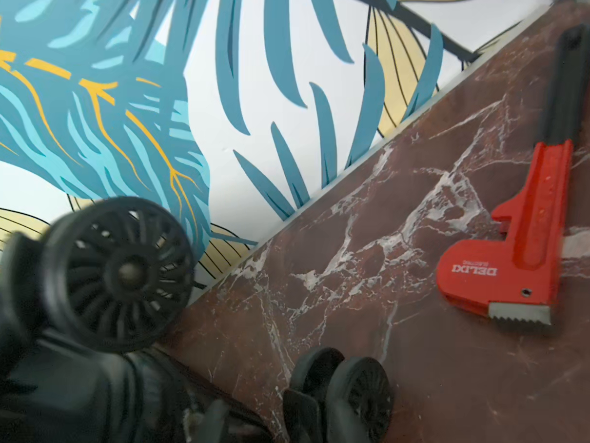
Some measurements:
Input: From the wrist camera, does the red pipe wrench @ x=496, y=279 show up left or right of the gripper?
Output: right
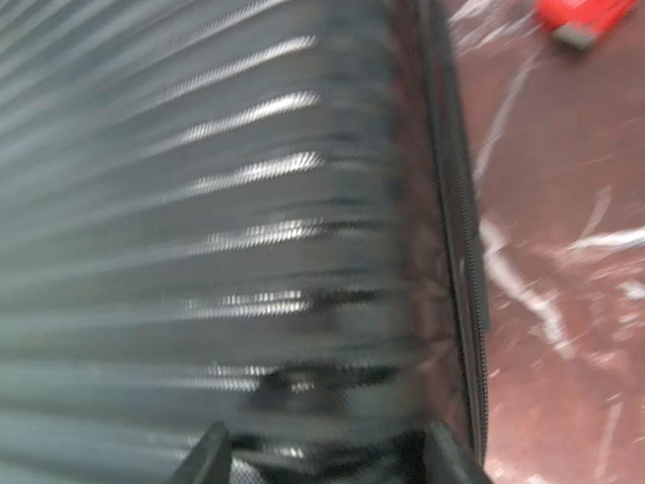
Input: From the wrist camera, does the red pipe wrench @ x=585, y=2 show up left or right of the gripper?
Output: right
